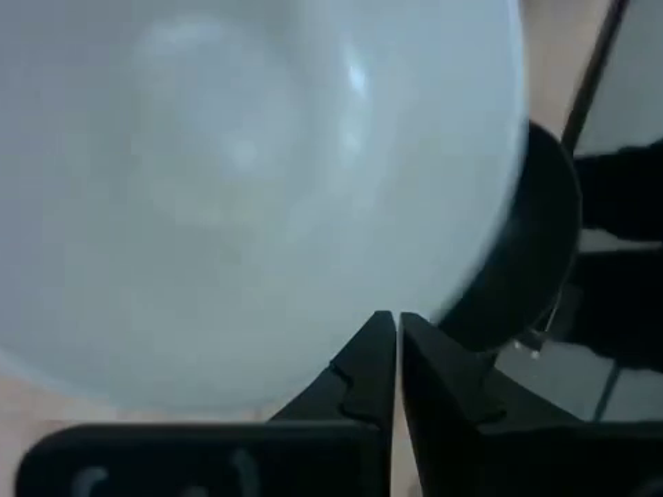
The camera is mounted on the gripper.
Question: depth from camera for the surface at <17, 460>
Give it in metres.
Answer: 0.268 metres

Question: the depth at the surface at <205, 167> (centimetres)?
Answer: 22.0 centimetres

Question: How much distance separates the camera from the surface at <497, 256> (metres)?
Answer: 0.326 metres

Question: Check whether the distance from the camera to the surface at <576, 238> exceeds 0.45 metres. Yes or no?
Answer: no

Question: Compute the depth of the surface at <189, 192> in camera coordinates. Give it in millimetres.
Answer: 217 millimetres

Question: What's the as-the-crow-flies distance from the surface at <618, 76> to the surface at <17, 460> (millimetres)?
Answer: 1712 millimetres

